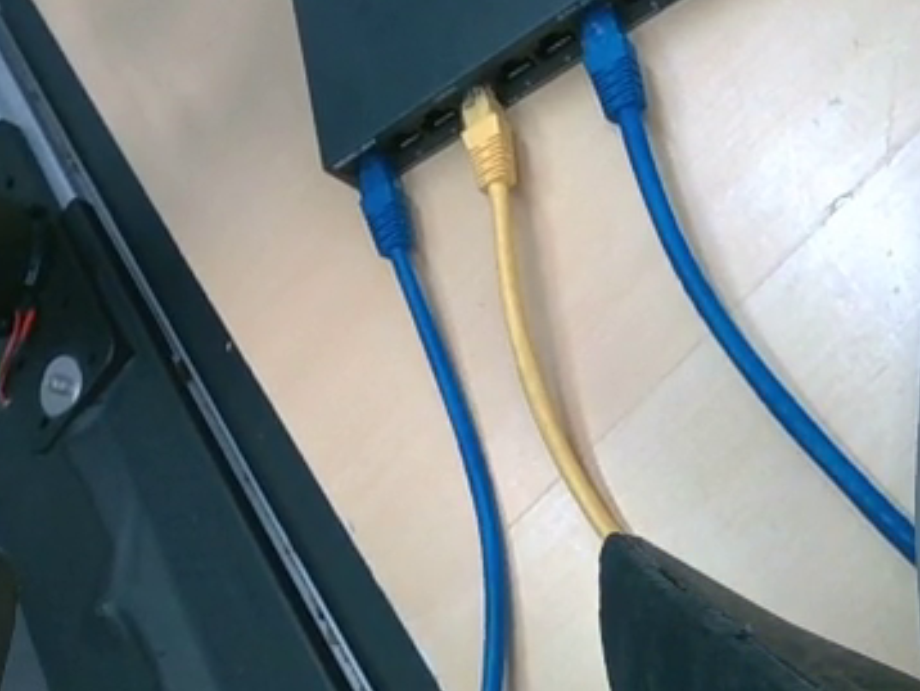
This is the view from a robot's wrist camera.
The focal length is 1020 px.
(1) For this frame, decide whether the end effector is aligned with the yellow plug at 484,129 to within 0.036 m.
A) No
B) Yes
Solution: A
(2) tcp to the yellow plug at 484,129 along the approach axis, how far
A) 0.186 m
B) 0.116 m
Solution: A
